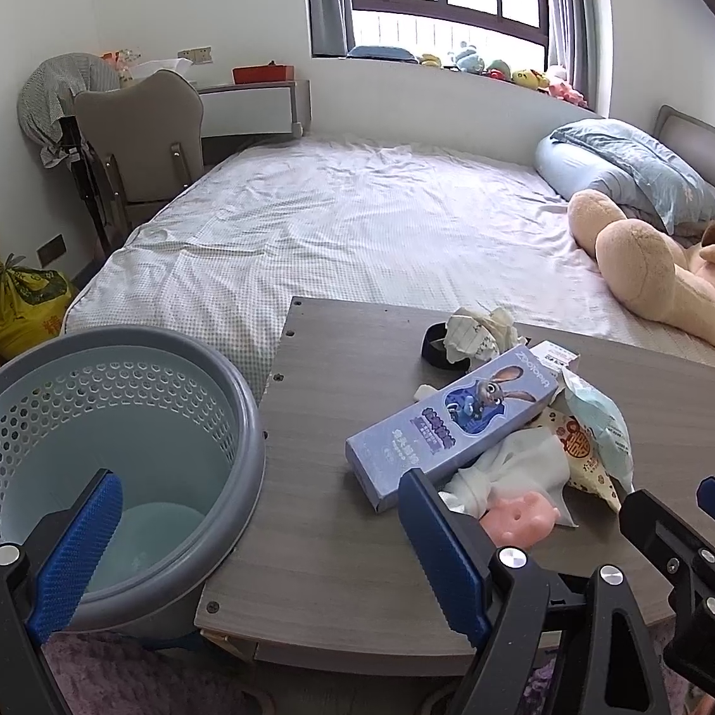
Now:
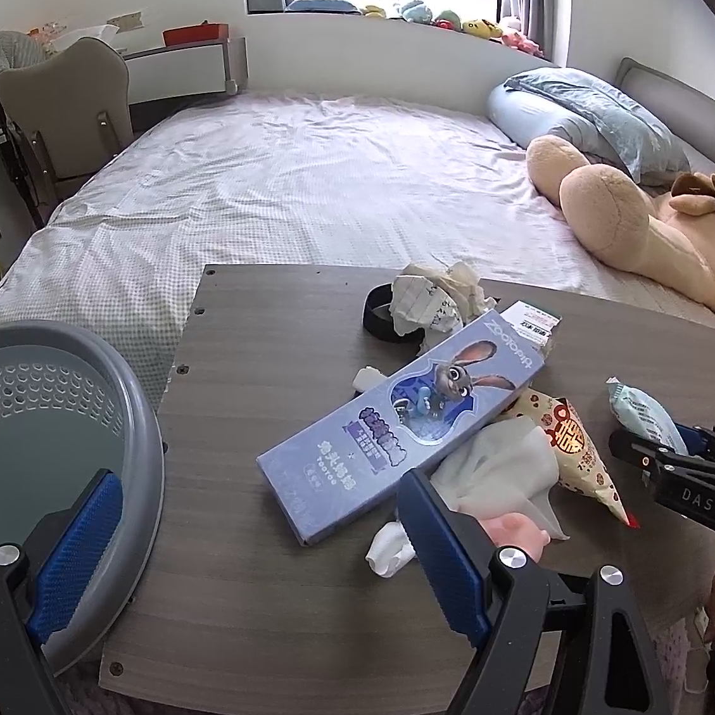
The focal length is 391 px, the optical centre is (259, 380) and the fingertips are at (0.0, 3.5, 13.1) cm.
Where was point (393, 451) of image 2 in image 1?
[445, 439]
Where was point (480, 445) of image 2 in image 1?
[508, 445]
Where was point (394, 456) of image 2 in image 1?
[447, 442]
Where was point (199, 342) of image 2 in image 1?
[290, 358]
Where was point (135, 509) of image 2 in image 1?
[243, 482]
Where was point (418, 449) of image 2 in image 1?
[463, 439]
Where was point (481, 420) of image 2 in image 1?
[509, 424]
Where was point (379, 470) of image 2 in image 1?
[435, 452]
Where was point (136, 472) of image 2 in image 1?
[248, 448]
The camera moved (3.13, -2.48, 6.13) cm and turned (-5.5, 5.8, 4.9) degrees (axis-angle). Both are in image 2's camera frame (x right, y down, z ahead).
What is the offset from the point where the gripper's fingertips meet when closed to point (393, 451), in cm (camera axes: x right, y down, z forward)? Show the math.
In image 1: (445, 439)
Lens distortion: noticeable, but triangulation still works here
With the camera's turn undone = (445, 439) rotated by (5.5, -5.8, -4.9) degrees = (400, 386)
Shift in y = 386 - 451 = -65 px
Pixels from centre = 386 - 380 = 6 px
Depth = (focal length * move down - pixels from centre * move ahead) / shift = (391 * (-2.48) - 6 * 6.13) / (-65) = (-969.68 - 36.78) / (-65) = -1006.46 / (-65) = 15.5 cm
Right of the camera ~ 5.6 cm
Down from the camera ~ 3.0 cm
Offset = (right, down, depth) - fingertips = (5.6, 3.0, 15.5) - (0.0, 3.5, 13.1) = (5.6, -0.5, 2.4) cm
If I closed now, would that point be between the fingertips? no
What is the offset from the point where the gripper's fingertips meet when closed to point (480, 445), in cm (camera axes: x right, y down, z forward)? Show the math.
In image 1: (508, 445)
Lens distortion: noticeable, but triangulation still works here
With the camera's turn undone = (508, 445) rotated by (5.5, -5.8, -4.9) degrees = (457, 386)
Shift in y = 386 - 445 = -59 px
Pixels from centre = 386 - 380 = 6 px
Depth = (focal length * move down - pixels from centre * move ahead) / shift = (391 * (-2.48) - 6 * 6.13) / (-59) = (-969.68 - 36.78) / (-59) = -1006.46 / (-59) = 17.1 cm
Right of the camera ~ 11.1 cm
Down from the camera ~ 3.3 cm
Offset = (right, down, depth) - fingertips = (11.1, 3.3, 17.1) - (0.0, 3.5, 13.1) = (11.1, -0.2, 4.0) cm
If I closed now, would that point be between the fingertips? no
